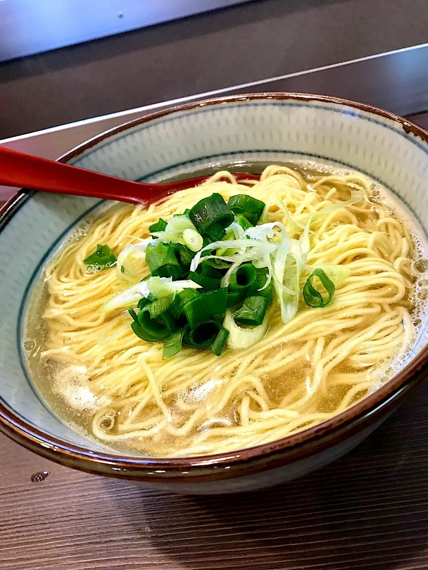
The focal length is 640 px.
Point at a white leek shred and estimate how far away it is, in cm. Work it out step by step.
Location: (147, 288)
Endpoints: (100, 307), (194, 281)
Span in the image = sqrt((194 - 100)**2 + (307 - 281)**2) = 98 px
Physical span ~ 4.0 cm
Distance = focal length * physical span / span in the image = 640 * 4.0 / 98 = 26.1 cm
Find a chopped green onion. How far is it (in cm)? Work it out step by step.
Location: (153, 326)
Endpoints: (130, 324), (176, 327)
Span in the image = sqrt((176 - 130)**2 + (327 - 324)**2) = 46 px
Physical span ~ 1.9 cm
Distance = focal length * physical span / span in the image = 640 * 1.9 / 46 = 26.4 cm
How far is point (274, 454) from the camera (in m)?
0.189
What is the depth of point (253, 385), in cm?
25.4
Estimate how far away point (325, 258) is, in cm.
28.7
